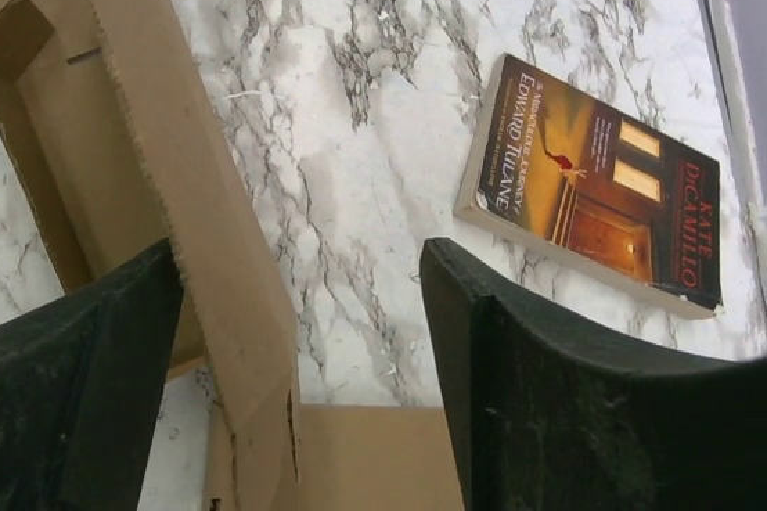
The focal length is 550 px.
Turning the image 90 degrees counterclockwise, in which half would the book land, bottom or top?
Top.
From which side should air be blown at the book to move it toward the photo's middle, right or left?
Right.
